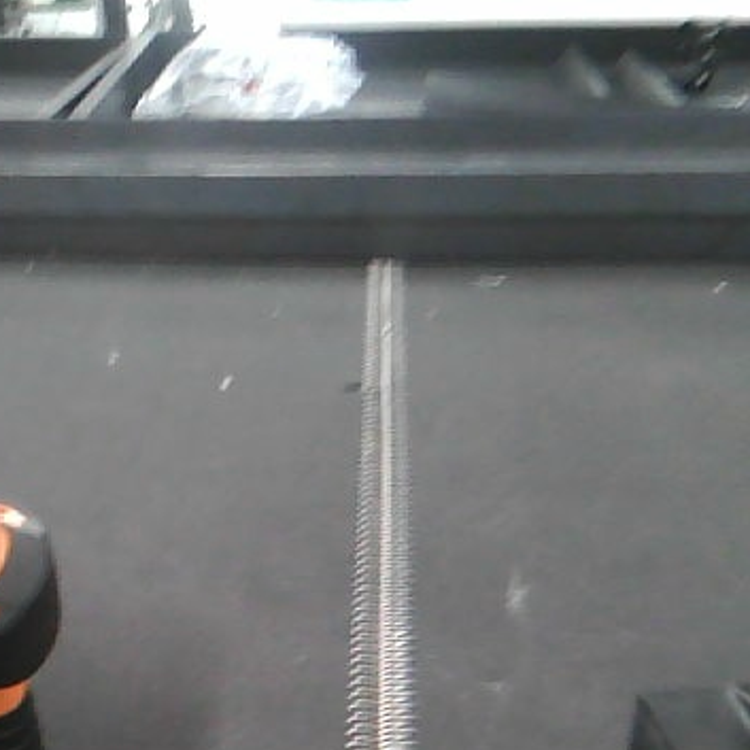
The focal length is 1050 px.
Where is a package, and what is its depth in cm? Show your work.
Pixel: (226, 73)
Edges: (160, 75), (362, 75)
Size in the image = 362 - 160 = 202 px
True size ≈ 31.7 cm
Distance from the camera = focal length × true size / size in the image = 1050 × 31.7 / 202 = 164.8 cm
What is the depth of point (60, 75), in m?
1.846
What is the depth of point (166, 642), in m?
0.525
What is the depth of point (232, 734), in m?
0.474
